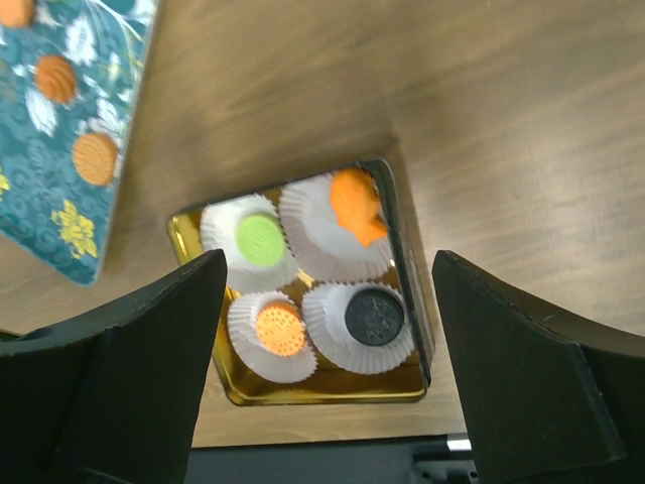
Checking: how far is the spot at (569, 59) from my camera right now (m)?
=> Approximately 0.239 m
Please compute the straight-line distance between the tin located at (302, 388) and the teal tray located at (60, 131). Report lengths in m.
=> Approximately 0.321 m
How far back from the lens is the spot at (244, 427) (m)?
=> Approximately 0.364 m
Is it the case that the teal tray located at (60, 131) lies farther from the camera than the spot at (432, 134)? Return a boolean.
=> True
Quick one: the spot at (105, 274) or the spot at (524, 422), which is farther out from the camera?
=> The spot at (105, 274)
